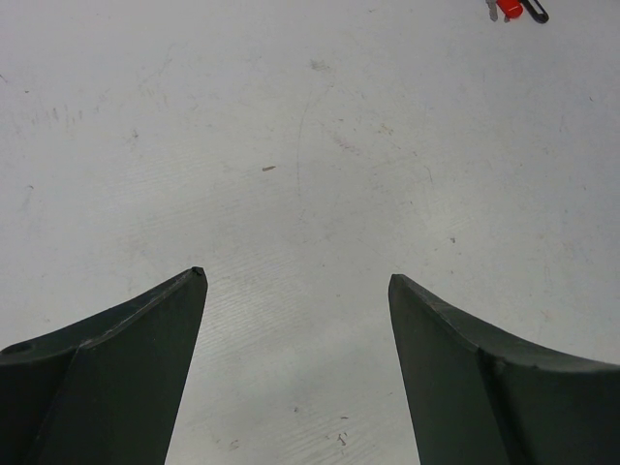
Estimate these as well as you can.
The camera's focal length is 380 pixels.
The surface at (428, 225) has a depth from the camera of 35.9 cm.
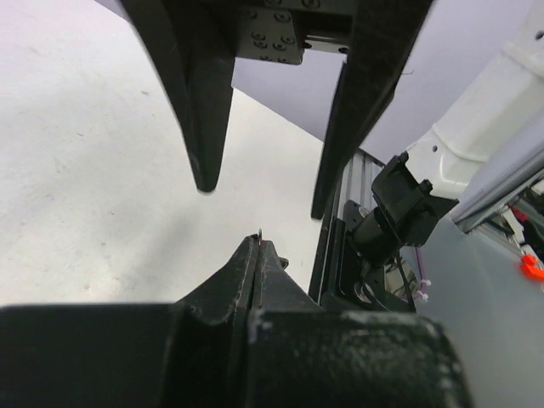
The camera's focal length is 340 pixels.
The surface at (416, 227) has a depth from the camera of 37.8 cm.
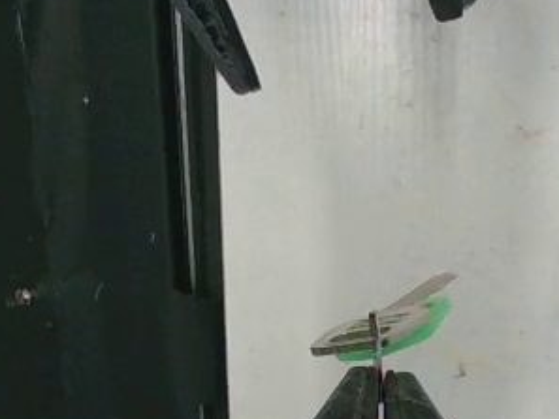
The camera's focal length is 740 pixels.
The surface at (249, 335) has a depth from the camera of 33.1 cm.
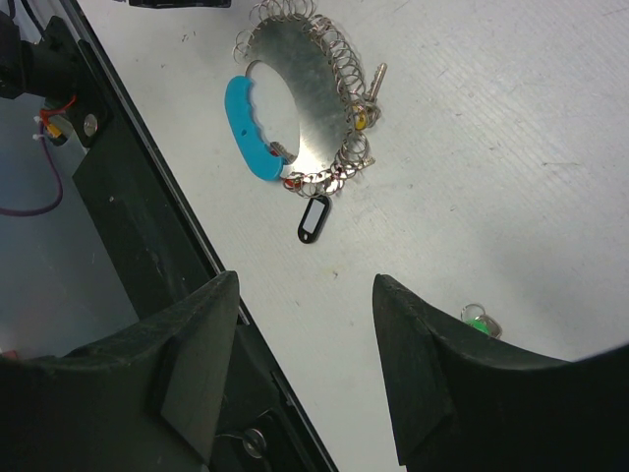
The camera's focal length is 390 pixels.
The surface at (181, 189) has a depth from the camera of 44.1 cm.
